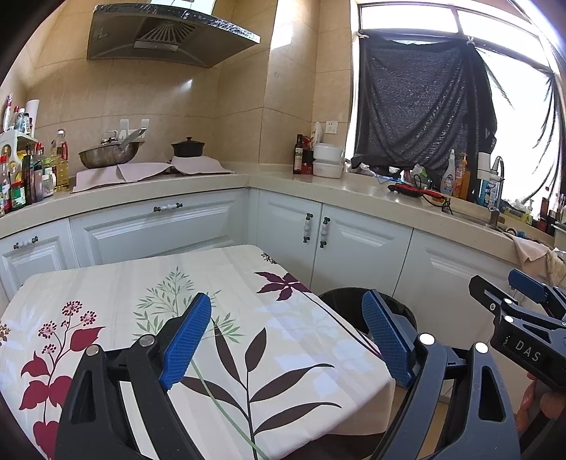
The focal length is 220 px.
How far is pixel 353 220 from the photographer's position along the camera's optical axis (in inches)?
28.32

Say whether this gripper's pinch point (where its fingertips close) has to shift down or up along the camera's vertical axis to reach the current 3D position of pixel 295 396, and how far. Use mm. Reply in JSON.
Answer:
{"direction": "down", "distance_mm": 162}

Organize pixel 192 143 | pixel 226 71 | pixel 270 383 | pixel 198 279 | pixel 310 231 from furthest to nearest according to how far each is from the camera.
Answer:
pixel 226 71 → pixel 192 143 → pixel 310 231 → pixel 198 279 → pixel 270 383

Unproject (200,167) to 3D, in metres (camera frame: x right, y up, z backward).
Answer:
(-0.382, 0.313, -0.883)

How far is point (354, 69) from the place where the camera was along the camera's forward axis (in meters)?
1.08

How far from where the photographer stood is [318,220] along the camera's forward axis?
0.81 m

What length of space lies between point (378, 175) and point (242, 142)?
0.79 metres

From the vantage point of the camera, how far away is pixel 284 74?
1006mm

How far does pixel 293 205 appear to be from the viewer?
0.87m

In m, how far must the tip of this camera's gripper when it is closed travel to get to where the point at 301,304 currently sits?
0.29

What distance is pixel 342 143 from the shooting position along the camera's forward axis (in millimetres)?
1226

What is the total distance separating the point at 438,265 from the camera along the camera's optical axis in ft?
1.82

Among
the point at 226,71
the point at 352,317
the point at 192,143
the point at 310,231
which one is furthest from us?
the point at 226,71

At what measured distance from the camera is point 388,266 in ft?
2.20

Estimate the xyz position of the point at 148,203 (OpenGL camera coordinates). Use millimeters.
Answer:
(-490, 122, -656)

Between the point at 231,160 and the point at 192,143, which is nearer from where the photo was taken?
the point at 192,143

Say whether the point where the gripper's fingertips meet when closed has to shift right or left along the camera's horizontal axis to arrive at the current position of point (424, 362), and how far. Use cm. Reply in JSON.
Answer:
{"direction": "right", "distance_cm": 5.2}

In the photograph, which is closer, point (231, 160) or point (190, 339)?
point (190, 339)

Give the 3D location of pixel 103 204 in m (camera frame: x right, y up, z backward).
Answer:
(-0.592, 0.107, -0.510)

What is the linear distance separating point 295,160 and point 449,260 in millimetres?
939

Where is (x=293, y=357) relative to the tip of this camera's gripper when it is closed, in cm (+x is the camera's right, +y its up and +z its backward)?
(1.0, -13.8, -14.9)

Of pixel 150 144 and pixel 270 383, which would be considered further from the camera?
pixel 150 144

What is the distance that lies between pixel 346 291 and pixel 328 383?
37.2 centimetres

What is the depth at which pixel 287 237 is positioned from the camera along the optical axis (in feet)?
3.06

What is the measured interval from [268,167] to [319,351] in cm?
103.2

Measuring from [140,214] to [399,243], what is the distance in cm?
88.8
